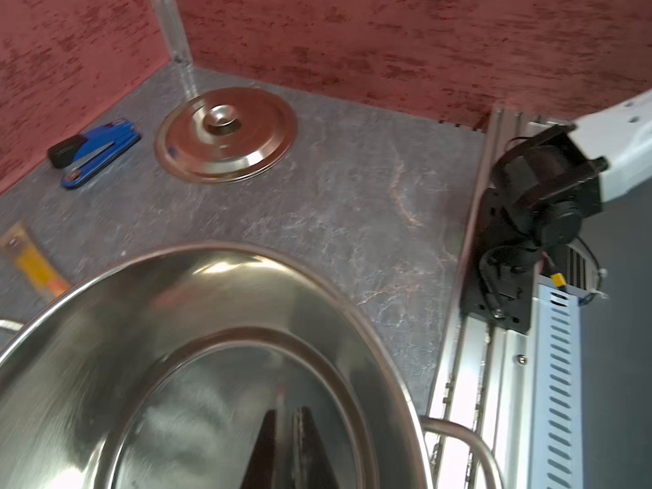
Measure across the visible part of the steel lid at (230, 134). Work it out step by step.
Real span ~ 26.0 cm
Opposite edges: (155, 146), (296, 124)
Span in the image = sqrt((296 - 155)**2 + (146 - 124)**2) = 143 px
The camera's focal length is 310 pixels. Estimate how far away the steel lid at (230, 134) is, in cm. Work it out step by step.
Depth = focal length * real span / span in the image = 310 * 26.0 / 143 = 56.4 cm
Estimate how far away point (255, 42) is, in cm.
68.9
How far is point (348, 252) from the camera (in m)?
0.42
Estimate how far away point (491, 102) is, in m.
0.56
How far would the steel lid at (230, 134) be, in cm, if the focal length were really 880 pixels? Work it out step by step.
Depth = focal length * real span / span in the image = 880 * 26.0 / 143 = 160.0 cm
